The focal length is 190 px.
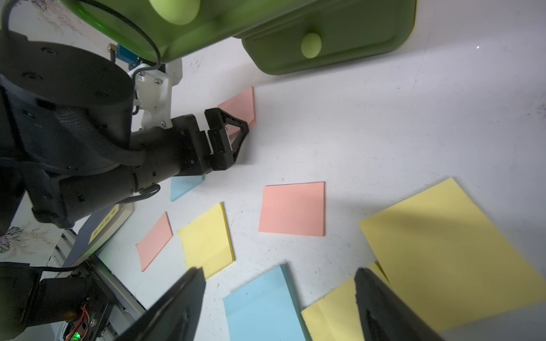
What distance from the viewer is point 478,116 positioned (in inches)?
6.20

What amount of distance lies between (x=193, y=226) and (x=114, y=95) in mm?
190

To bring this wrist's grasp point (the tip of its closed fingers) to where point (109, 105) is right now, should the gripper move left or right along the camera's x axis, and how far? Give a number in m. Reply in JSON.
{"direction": "left", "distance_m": 0.107}

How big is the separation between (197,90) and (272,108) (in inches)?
9.47

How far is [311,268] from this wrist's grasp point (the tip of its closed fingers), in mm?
100

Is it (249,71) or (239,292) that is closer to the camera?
(239,292)

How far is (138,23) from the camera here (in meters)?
0.154

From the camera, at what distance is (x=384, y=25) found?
0.192m

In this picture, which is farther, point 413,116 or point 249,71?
point 249,71

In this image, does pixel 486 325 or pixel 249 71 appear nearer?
pixel 486 325

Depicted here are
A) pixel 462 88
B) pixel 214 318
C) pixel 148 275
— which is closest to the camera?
pixel 462 88

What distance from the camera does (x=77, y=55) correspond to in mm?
123

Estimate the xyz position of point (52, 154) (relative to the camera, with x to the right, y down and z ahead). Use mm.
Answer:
(-151, -9, 130)

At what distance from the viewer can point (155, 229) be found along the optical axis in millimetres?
327

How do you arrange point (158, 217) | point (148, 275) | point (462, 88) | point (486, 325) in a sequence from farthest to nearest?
point (158, 217) → point (148, 275) → point (462, 88) → point (486, 325)

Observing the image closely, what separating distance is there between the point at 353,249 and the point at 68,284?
46.7cm

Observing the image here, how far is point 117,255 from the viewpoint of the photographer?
0.362 meters

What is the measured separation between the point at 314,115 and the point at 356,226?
0.132m

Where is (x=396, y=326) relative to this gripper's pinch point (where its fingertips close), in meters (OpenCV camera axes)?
(0.037, -0.005, -0.036)

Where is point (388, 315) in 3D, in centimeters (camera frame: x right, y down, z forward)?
(3.8, 4.5, 6.4)

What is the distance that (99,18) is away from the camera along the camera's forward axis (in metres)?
0.148

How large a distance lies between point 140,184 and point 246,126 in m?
0.152

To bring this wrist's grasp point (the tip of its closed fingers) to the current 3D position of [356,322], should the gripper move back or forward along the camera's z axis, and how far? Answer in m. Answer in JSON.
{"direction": "forward", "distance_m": 0.053}

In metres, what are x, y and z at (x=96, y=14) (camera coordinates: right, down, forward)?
(-0.135, -0.110, 0.145)

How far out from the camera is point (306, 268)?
18.4 cm

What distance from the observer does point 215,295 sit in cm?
22.4

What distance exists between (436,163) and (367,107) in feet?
0.277
